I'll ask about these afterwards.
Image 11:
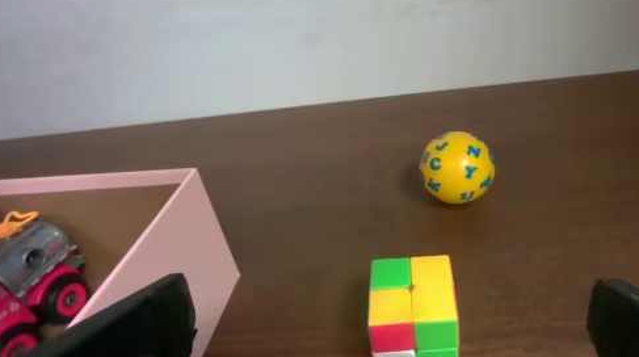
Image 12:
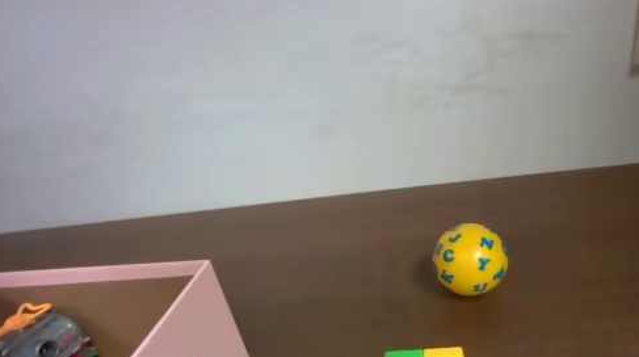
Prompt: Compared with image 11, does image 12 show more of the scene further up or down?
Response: up

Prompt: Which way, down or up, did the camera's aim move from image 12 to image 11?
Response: down

